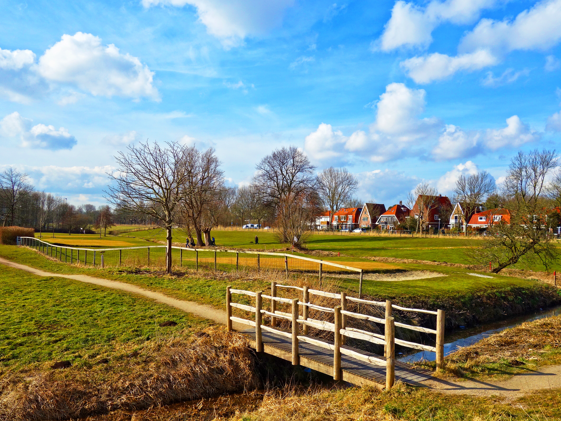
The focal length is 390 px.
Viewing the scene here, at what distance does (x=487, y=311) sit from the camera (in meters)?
17.2

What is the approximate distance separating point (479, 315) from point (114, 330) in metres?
14.5

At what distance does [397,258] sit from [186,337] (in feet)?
93.5

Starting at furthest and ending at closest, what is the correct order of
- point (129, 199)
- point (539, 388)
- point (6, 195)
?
point (6, 195)
point (129, 199)
point (539, 388)

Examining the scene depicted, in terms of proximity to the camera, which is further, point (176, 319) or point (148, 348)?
point (176, 319)

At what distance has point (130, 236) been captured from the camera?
235ft

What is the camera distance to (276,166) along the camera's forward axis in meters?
67.4

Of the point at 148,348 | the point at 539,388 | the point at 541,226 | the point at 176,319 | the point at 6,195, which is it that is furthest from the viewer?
the point at 6,195

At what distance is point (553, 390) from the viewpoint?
6.30 metres

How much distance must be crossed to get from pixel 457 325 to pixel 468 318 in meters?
0.95

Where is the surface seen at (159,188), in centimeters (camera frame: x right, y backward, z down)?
(-588, -1912, -107)

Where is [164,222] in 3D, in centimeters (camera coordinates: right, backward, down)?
(-570, -1921, 60)

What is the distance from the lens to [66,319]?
11.7m

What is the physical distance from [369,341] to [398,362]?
1.81 m

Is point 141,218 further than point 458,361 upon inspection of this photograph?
Yes

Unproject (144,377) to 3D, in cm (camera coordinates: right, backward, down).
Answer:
(-281, -810, 345)

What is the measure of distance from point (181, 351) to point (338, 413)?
422 centimetres

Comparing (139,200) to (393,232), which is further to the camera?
(393,232)

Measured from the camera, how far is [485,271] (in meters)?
27.4

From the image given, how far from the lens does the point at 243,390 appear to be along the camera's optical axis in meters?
8.82

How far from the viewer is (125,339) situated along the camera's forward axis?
9.94m

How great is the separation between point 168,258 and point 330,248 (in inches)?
1157

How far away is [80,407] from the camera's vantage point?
732 cm
